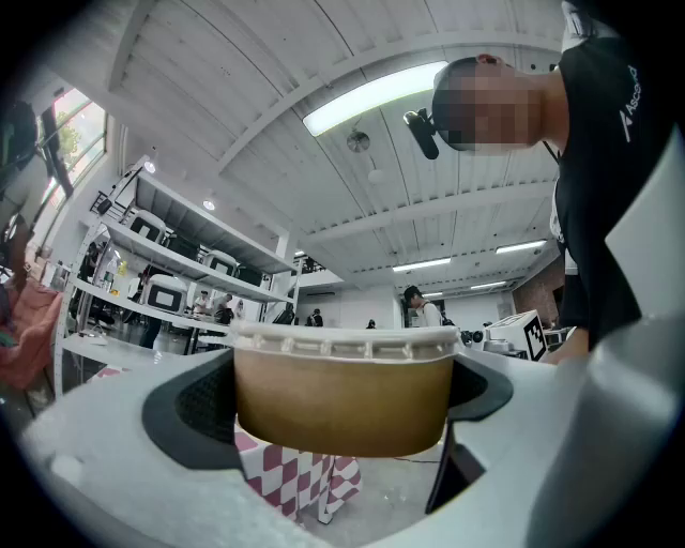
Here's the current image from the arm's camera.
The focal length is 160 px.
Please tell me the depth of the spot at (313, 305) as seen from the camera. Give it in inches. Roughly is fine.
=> About 255 in.
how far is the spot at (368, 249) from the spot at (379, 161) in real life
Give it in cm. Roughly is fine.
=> Roughly 221 cm.
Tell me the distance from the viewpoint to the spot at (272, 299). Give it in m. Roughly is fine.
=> About 1.92 m from the camera.
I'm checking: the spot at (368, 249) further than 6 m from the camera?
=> no
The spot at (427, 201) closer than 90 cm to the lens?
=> no
